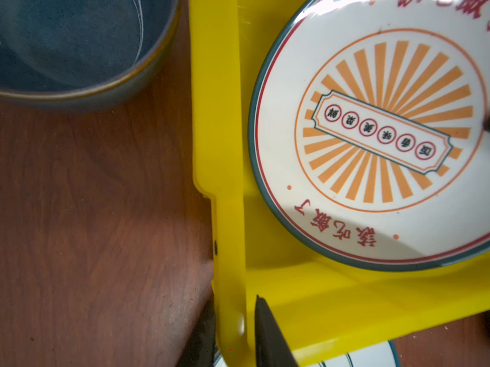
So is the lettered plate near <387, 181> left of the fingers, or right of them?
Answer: right
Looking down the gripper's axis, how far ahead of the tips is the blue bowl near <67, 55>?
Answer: 11.4 cm
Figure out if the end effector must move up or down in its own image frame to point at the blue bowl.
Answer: up
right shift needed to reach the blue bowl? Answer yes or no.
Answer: no
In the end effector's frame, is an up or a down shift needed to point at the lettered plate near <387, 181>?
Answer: up
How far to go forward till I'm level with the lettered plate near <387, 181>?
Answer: 7.7 cm
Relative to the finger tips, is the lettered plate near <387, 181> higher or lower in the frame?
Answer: higher
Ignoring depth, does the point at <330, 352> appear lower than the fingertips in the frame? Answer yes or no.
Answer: yes
